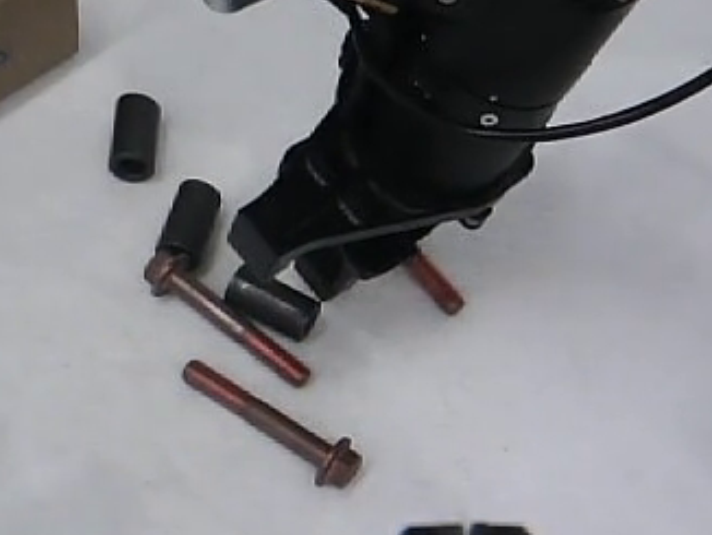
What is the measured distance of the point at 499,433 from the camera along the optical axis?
0.409 metres

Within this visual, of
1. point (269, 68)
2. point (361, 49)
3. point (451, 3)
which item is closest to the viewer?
point (451, 3)

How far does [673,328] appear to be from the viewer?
449 millimetres

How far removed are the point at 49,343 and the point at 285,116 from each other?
146 millimetres

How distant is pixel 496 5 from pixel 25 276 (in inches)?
8.74

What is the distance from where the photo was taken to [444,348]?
427mm

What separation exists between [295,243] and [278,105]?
154 millimetres

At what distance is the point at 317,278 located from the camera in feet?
1.285

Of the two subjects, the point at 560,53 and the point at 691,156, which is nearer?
the point at 560,53

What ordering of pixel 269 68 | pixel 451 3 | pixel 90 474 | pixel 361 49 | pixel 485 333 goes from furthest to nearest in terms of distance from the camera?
pixel 269 68 > pixel 485 333 > pixel 90 474 > pixel 361 49 > pixel 451 3

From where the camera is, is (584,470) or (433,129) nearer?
(433,129)

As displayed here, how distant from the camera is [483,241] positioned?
0.460 metres

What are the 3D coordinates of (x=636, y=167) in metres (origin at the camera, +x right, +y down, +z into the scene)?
(0.131, -0.047, 0.498)

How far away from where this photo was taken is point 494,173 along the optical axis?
34.2cm

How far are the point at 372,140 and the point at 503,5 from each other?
70 mm

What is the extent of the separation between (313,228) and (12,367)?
129 mm

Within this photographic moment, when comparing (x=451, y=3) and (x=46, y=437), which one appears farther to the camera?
(x=46, y=437)

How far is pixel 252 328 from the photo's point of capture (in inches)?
16.07

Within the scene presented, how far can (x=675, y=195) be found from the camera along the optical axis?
491 mm

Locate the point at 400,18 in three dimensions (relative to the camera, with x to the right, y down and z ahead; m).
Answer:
(0.013, -0.069, 0.305)

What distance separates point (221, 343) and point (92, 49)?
155 millimetres

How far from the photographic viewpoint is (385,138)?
0.331m

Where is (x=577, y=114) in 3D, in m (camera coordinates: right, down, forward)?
(0.106, -0.073, 0.510)
